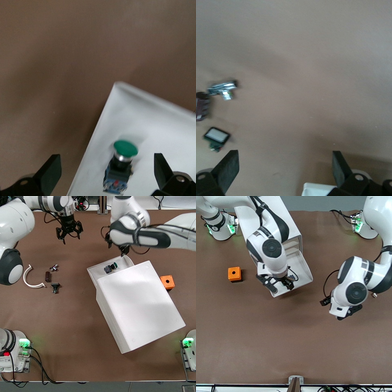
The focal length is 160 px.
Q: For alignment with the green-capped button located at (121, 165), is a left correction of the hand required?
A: no
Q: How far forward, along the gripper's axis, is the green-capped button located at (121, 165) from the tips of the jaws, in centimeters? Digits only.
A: 6.8
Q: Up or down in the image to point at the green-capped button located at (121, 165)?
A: down
